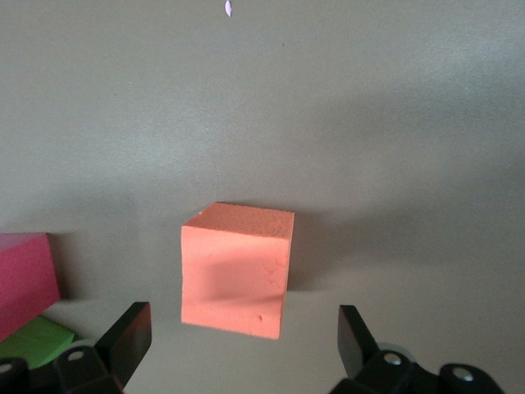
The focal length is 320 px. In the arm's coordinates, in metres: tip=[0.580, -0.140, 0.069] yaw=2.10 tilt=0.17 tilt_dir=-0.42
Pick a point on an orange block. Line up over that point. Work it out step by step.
Orange block: pixel (236, 268)
Where the gripper would land: (250, 305)
Error right in the image ~ -0.007 m
Error up in the image ~ 0.022 m
Image right, in the arm's axes = (cos(yaw), sin(yaw)) = (cos(2.10), sin(2.10)) = (-0.505, 0.863)
Image up, in the arm's axes = (-sin(yaw), cos(yaw)) = (-0.863, -0.505)
Move = error right * image right + error up * image up = -0.007 * (-0.505, 0.863) + 0.022 * (-0.863, -0.505) = (-0.015, -0.017) m
New position = tip + move = (0.580, -0.140) + (-0.015, -0.017) = (0.565, -0.157) m
Length of the move = sqrt((-0.015)**2 + (-0.017)**2) = 0.023 m
Lined up to begin with (within 0.02 m)? 0.023 >= 0.02, so no
